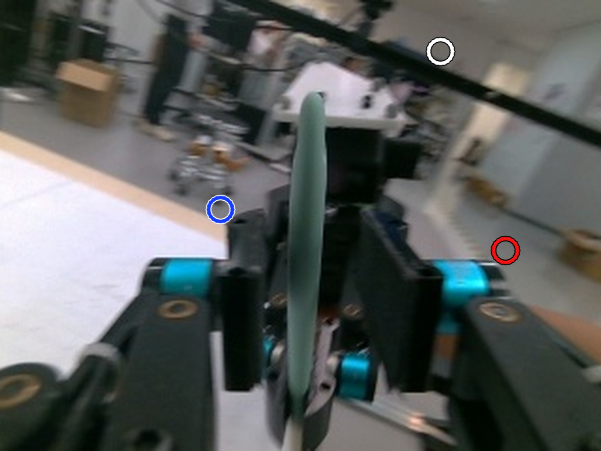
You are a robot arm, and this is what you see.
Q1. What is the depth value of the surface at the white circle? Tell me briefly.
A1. About 4.54m.

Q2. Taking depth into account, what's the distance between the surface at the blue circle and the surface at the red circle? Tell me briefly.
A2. Best guess: 2.50m.

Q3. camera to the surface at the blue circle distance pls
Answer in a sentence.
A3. It's 2.29m away.

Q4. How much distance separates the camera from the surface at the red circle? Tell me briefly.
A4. Approximately 3.51m.

